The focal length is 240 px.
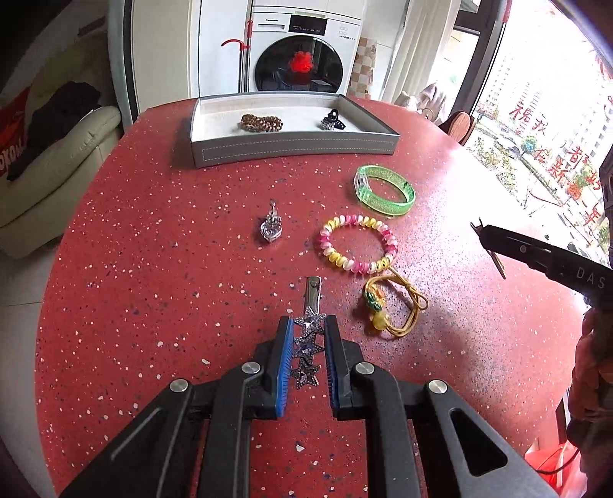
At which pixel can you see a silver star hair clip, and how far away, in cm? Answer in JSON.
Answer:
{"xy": [307, 345], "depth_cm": 12.2}

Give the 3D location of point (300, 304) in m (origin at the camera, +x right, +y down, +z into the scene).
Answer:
(-0.006, 0.030, 0.165)

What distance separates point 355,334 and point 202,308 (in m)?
0.11

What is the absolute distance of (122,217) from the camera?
0.19 metres

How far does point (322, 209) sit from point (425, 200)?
14.3cm

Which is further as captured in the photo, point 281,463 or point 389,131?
point 389,131

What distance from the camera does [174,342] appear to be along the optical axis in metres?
0.14

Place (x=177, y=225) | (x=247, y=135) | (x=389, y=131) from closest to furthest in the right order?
(x=177, y=225) < (x=247, y=135) < (x=389, y=131)

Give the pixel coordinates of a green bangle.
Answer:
(385, 190)

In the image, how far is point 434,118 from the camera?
0.81 metres

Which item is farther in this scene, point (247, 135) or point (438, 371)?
point (247, 135)

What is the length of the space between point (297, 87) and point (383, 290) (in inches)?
52.99

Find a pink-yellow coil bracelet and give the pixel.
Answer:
(356, 243)

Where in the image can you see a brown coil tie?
(261, 123)

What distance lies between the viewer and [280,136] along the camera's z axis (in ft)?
0.81

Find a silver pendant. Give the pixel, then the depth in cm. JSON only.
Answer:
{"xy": [271, 226], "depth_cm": 19.7}

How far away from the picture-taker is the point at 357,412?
6.4cm

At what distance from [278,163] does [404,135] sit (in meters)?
0.30

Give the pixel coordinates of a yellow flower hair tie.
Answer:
(387, 307)

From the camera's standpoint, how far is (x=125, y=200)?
0.671 feet

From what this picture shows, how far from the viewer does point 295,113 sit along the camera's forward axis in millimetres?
373

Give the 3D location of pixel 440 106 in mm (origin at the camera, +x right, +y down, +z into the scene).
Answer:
(585, -690, 760)

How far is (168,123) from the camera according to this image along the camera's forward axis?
1.080 feet
